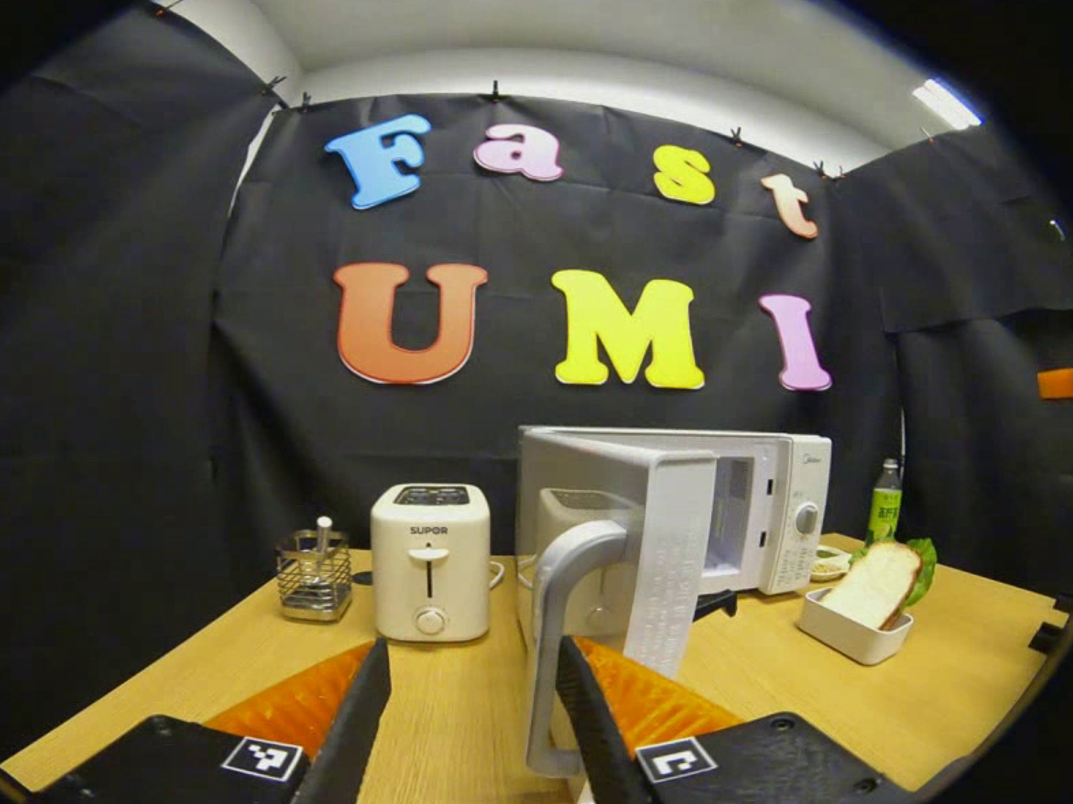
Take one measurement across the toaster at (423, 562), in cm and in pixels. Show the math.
Actual size ≈ 11.0 cm
Edge pixels: (373, 562), (489, 562)
Size in pixels = 489 - 373 = 116 px
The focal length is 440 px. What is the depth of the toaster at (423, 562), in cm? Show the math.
Depth = focal length * actual size / size in pixels = 440 * 11.0 / 116 = 41.7 cm
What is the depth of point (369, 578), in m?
0.576
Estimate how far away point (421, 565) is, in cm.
38.6
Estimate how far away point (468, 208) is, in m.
0.823
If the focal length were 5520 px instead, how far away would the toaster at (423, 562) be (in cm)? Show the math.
Depth = focal length * actual size / size in pixels = 5520 * 11.0 / 116 = 523.4 cm
